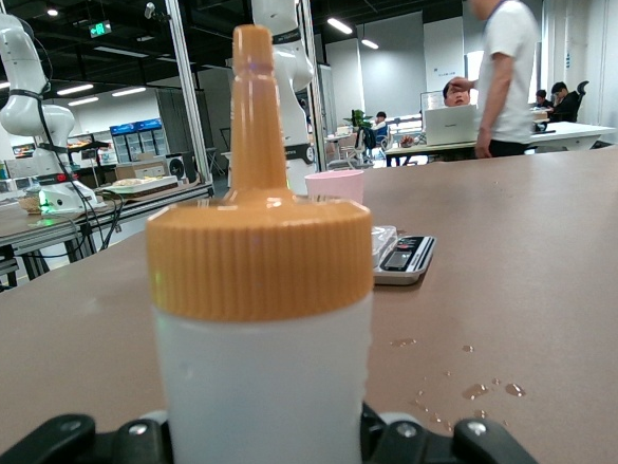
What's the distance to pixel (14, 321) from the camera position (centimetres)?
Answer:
50.0
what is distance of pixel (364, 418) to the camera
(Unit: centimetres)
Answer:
11.7
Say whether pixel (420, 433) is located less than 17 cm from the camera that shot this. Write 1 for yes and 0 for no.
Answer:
1
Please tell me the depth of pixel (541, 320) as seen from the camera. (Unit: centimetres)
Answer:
34.5
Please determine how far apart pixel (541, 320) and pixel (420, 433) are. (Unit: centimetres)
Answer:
29.0
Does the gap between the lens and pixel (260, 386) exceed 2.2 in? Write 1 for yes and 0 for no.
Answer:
1
